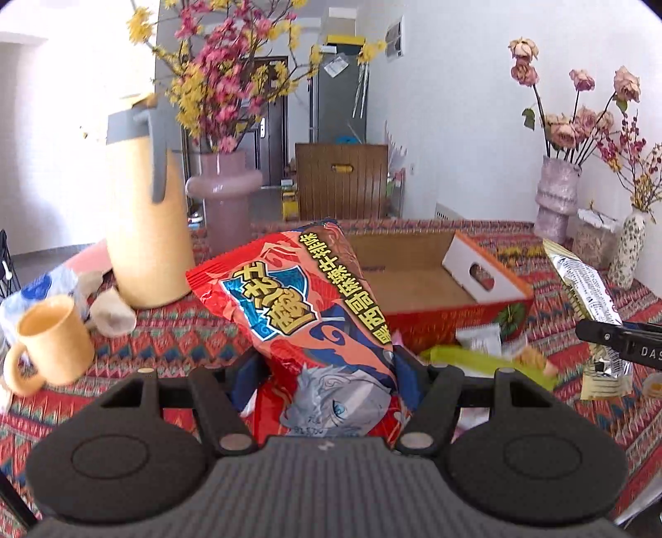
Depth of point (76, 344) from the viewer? approximately 271 millimetres
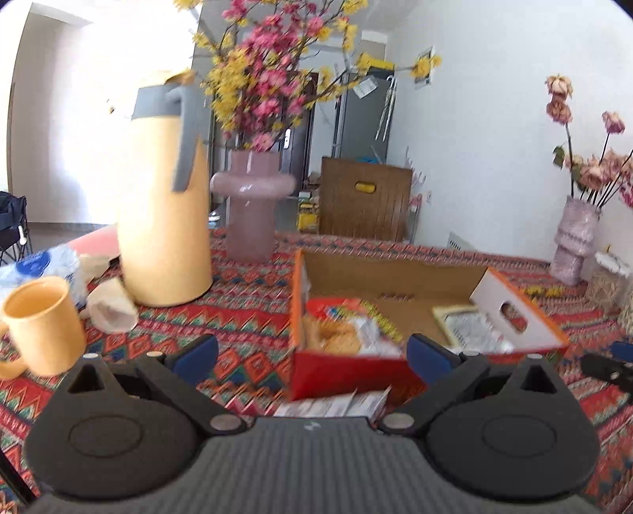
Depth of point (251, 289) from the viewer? approximately 436 millimetres
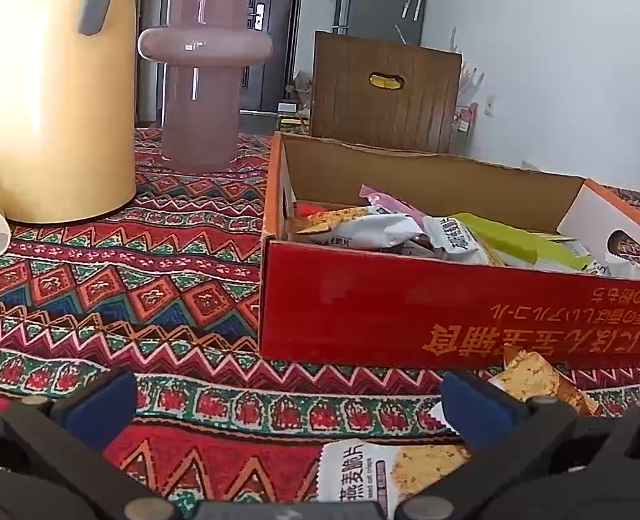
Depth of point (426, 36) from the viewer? approximately 2757 millimetres
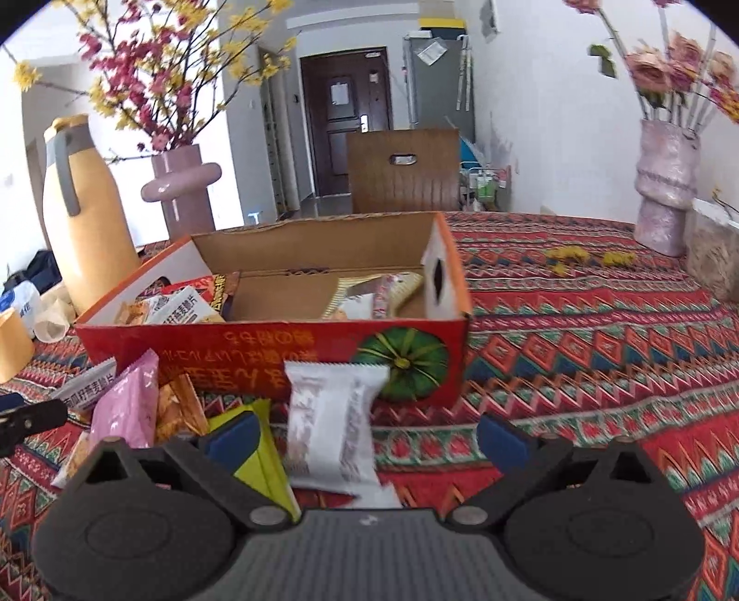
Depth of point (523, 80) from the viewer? approximately 1228 millimetres
